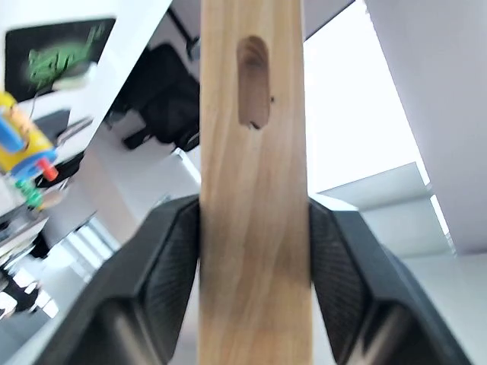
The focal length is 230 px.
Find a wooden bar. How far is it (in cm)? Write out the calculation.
Location: (256, 283)
Edges: (202, 182), (306, 182)
Apparent span = 306 - 202 = 104 px
Physical span: about 3.6 cm
Depth = focal length * physical span / apparent span = 230 * 3.6 / 104 = 8.0 cm
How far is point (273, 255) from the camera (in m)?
0.081
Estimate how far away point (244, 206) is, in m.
0.080
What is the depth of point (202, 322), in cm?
8.2
